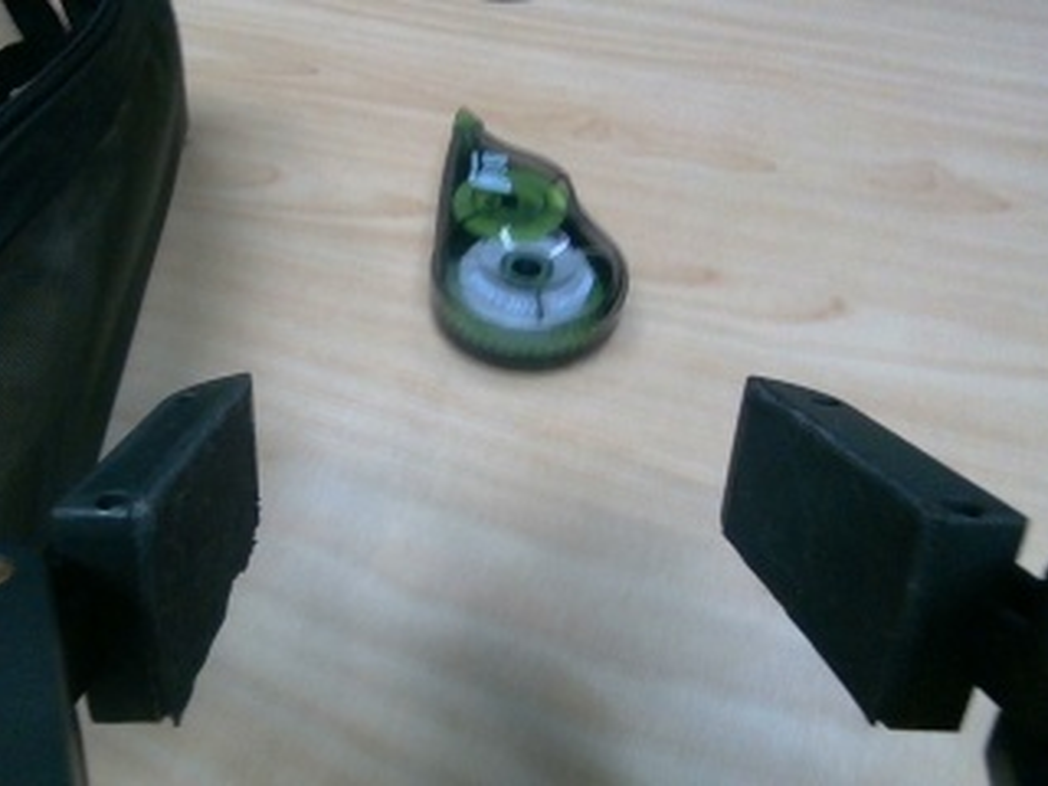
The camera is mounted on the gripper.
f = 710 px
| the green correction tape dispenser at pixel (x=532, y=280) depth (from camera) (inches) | 6.8 |
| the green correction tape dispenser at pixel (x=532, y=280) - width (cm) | 4.7 |
